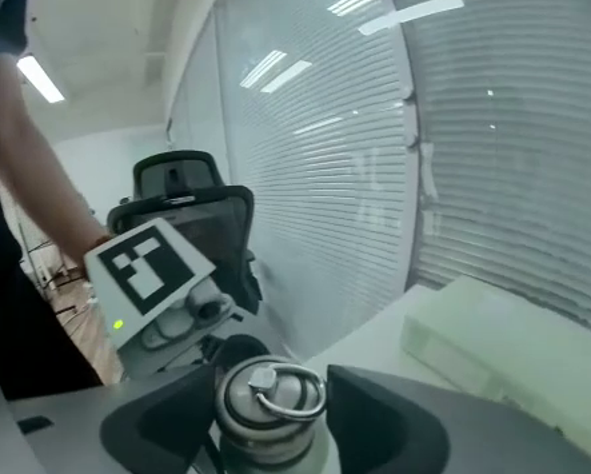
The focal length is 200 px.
Guess how far the point at 272,395 is from the lens. Round it. Answer: about 3 inches
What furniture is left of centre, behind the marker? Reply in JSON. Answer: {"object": "office chair"}
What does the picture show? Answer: A wide-angle view over a gripper's dark jaws holding a round metallic object with a wire loop on top, with a person's arm, a black-and-white marker, an office chair and blinds behind glass in the background.
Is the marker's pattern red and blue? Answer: No, the marker's pattern is black and white.
